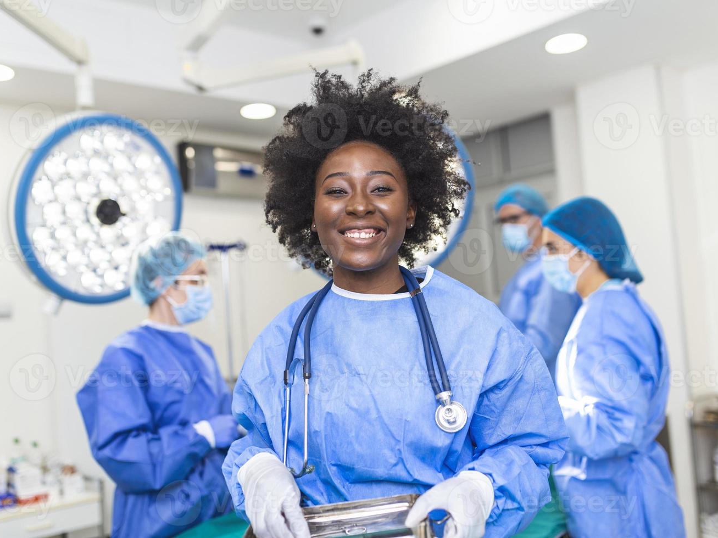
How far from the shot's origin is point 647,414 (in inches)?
79.0

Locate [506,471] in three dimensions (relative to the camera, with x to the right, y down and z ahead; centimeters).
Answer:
(25, 35, 111)

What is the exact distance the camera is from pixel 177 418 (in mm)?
2175

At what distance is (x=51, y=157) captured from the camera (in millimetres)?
2058

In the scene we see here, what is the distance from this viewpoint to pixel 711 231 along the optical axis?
11.5ft

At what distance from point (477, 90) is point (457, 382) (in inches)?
113

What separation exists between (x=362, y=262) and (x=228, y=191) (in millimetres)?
3156

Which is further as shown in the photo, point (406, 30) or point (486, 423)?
point (406, 30)

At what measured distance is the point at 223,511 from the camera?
2194 mm

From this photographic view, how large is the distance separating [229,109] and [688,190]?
262cm

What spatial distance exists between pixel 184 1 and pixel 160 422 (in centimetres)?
223

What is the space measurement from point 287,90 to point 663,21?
6.71 ft

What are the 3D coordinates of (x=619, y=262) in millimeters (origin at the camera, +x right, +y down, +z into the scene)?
(894, -24, 2218)

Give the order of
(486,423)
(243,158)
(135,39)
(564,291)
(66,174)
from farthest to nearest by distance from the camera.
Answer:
(243,158) > (135,39) > (564,291) > (66,174) > (486,423)

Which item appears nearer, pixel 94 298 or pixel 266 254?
pixel 94 298

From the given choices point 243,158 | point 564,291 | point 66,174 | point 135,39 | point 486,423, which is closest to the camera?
point 486,423

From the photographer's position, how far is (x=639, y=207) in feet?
11.3

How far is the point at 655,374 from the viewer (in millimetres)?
1985

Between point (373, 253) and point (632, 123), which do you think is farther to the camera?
point (632, 123)

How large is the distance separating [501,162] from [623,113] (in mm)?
1110

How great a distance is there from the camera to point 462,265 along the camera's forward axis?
4.83 meters

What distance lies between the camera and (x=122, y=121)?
2.24 metres

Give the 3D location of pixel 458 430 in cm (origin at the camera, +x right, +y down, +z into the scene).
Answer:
(17, 28, 112)
